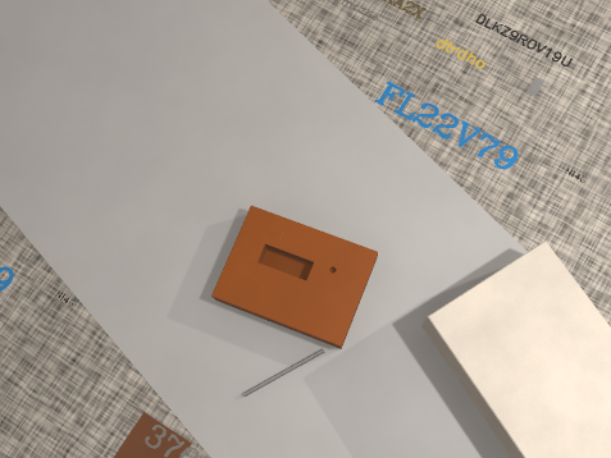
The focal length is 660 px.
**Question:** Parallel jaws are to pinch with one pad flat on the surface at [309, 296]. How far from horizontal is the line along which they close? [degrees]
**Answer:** approximately 90 deg

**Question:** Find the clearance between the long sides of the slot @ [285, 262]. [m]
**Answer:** approximately 0.016 m

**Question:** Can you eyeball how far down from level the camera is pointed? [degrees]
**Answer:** approximately 72 deg

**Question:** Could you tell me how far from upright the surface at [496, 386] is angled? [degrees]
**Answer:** approximately 90 deg

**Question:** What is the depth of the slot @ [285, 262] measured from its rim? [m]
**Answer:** approximately 0.013 m

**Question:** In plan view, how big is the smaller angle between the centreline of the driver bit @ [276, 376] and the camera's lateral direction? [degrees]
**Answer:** approximately 29 deg

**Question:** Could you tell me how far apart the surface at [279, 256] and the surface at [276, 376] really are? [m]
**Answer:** approximately 0.092 m

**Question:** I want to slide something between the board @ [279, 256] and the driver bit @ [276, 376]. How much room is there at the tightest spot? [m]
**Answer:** approximately 0.005 m

